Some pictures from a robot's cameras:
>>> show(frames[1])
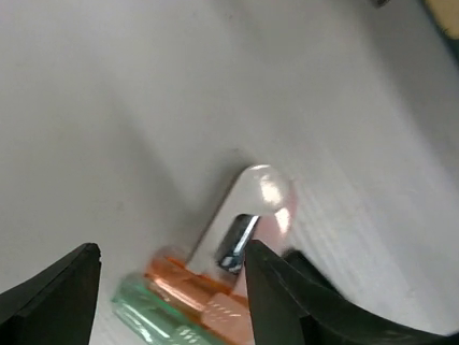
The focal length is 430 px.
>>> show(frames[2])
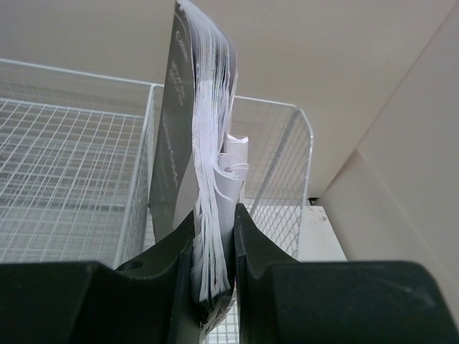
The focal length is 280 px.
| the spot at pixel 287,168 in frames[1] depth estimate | 23cm |
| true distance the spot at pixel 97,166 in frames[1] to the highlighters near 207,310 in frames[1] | 10cm |
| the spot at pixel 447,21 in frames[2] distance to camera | 36cm |
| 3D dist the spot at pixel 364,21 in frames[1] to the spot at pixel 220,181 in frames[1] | 12cm |
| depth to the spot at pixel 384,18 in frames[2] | 35cm |
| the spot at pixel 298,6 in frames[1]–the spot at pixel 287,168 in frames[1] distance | 9cm |
